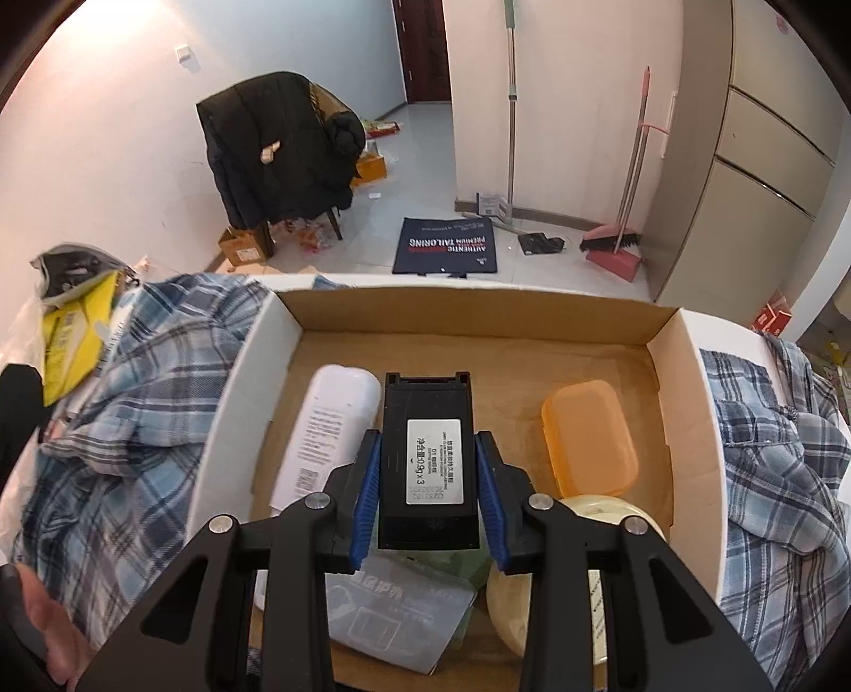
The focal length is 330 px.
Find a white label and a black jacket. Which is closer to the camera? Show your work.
White label: pixel (435, 469), depth ~ 10.1 cm
Black jacket: pixel (308, 176), depth ~ 103.5 cm
Compare the depths: 10.1 < 103.5
Closer: white label
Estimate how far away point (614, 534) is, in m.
0.06
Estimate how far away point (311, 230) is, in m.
1.47
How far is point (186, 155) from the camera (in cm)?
110.0
